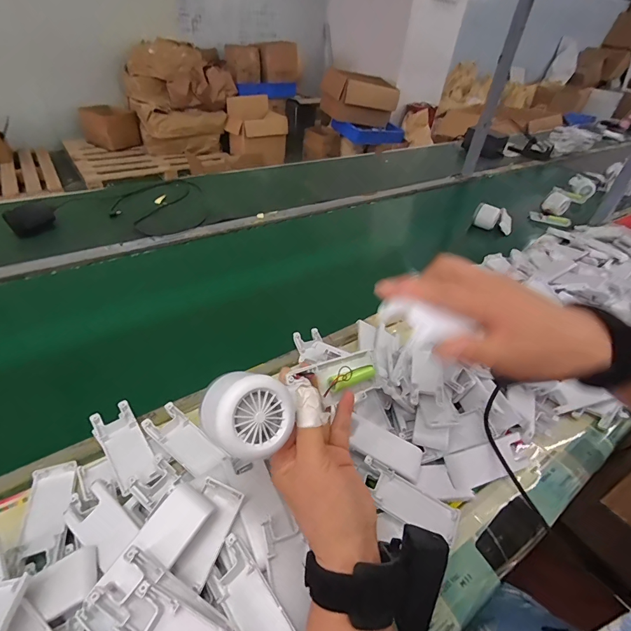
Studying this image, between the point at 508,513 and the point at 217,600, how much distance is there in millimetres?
298

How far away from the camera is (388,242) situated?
1102mm

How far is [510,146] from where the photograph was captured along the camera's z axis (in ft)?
5.088

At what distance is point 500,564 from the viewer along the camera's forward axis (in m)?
0.344

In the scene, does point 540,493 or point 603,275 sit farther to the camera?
point 603,275

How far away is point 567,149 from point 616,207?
439 mm

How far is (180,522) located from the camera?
29.8 cm

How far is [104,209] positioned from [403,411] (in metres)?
0.804

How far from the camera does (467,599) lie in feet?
1.062

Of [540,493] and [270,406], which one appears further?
[540,493]

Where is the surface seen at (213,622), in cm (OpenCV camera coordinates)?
(-7.7, 23.0, 26.9)

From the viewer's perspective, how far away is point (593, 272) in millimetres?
673

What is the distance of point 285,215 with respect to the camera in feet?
2.949

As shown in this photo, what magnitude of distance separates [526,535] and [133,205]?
0.969 m

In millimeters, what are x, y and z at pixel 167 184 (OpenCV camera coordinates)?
(-403, -356, 978)

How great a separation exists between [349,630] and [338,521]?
0.198ft

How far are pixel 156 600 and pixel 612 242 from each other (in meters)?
1.072

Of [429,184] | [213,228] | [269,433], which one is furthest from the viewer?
[429,184]

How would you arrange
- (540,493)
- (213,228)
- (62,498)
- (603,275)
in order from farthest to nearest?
(213,228) > (603,275) > (540,493) > (62,498)

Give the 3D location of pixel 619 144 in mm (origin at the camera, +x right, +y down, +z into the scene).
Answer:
(1530, -859, 1803)

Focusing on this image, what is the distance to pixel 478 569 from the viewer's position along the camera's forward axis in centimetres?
34.0

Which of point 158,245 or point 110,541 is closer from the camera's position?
point 110,541

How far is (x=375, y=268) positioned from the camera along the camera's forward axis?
1.120 meters
